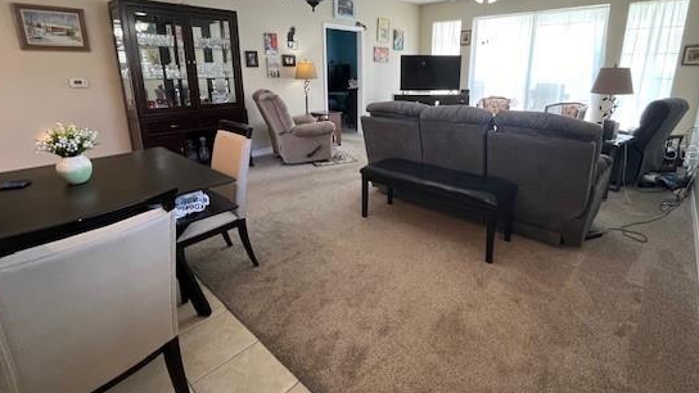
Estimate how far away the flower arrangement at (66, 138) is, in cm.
158.0
